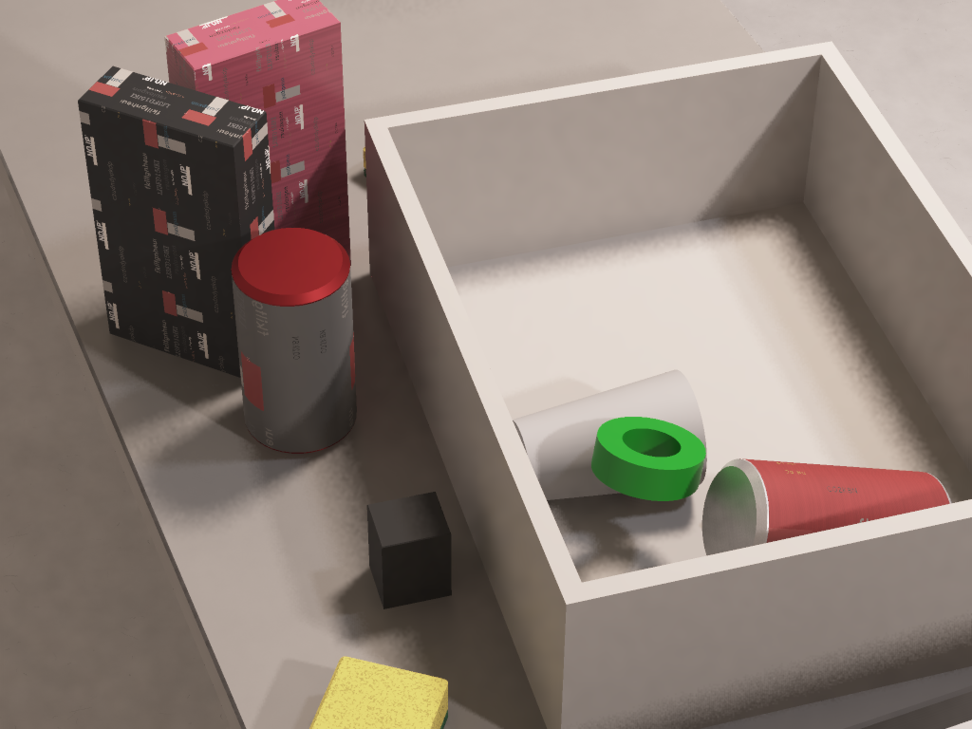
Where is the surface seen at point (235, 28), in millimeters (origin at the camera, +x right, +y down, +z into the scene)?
(-144, -194, 1364)

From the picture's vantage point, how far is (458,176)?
1.445m

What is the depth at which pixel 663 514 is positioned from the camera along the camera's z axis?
1334mm

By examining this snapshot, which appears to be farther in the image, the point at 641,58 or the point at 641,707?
the point at 641,58

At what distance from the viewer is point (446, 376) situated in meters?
1.311

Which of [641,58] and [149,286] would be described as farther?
[641,58]

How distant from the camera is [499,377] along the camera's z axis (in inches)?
55.80

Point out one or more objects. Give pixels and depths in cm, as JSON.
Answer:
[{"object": "block", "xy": [409, 550], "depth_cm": 125.8}]

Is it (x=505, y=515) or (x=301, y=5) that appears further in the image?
(x=301, y=5)

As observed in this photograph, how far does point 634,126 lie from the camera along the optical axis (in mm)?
1459

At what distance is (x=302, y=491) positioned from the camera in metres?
1.351

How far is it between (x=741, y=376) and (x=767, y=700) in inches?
10.06

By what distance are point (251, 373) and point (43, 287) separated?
1165 millimetres

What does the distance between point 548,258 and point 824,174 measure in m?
0.183

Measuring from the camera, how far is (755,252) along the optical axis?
1.504 metres

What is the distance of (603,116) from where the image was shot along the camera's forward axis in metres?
1.446

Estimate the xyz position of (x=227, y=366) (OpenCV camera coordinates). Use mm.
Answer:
(-155, 1, 1418)

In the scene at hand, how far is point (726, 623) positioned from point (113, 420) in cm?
41.6
